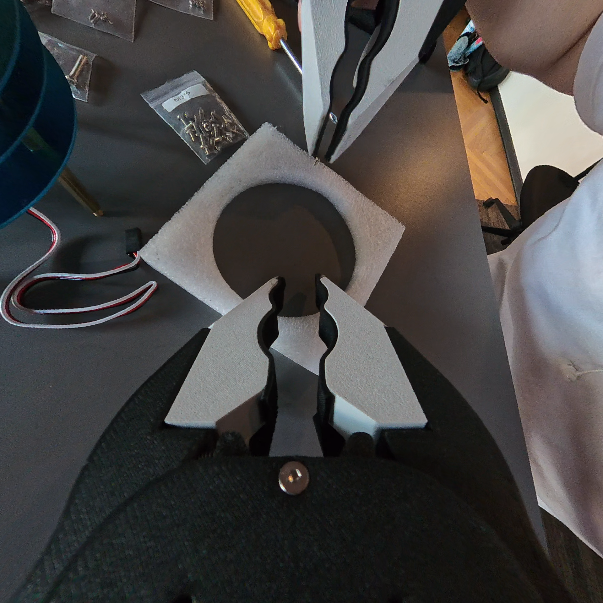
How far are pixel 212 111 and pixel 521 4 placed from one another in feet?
0.930

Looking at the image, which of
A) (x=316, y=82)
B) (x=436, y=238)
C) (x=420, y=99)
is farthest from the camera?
(x=420, y=99)

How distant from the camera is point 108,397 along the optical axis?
122 millimetres

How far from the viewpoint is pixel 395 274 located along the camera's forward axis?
17.9 cm

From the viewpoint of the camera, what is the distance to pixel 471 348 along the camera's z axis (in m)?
0.182

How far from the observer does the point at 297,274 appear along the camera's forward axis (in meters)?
0.160

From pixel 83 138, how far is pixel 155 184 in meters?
0.046

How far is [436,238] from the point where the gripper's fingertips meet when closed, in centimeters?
11.9

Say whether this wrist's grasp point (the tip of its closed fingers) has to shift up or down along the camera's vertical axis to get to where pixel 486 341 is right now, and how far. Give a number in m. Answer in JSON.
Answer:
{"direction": "down", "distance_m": 0.044}

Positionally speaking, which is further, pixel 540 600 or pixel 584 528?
pixel 584 528

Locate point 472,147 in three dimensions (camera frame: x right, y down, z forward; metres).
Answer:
(1.385, -1.245, 2.045)

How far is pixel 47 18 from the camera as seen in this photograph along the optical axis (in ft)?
0.503

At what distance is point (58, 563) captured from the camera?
0.141 feet

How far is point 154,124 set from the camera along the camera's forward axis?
157 millimetres

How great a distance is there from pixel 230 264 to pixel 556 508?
0.336 meters

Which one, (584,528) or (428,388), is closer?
(428,388)

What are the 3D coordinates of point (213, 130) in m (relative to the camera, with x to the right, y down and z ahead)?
(-0.057, -0.110, 0.163)

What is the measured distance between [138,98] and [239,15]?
112 mm

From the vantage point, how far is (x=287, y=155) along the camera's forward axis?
163mm

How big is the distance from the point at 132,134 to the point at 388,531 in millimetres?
212

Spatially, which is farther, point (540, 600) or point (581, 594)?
point (581, 594)

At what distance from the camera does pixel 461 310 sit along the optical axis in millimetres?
187

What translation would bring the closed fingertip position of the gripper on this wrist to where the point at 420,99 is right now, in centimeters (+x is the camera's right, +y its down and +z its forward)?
(10.7, -16.6, 7.3)

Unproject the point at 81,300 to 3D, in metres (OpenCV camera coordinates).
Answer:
(-0.111, -0.001, 0.127)

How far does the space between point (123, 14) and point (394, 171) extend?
211mm

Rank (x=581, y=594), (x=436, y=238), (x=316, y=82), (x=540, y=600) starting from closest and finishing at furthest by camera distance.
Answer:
(x=540, y=600)
(x=316, y=82)
(x=436, y=238)
(x=581, y=594)

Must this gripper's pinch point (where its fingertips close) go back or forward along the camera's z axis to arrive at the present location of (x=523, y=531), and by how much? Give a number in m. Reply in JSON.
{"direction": "back", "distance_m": 0.107}
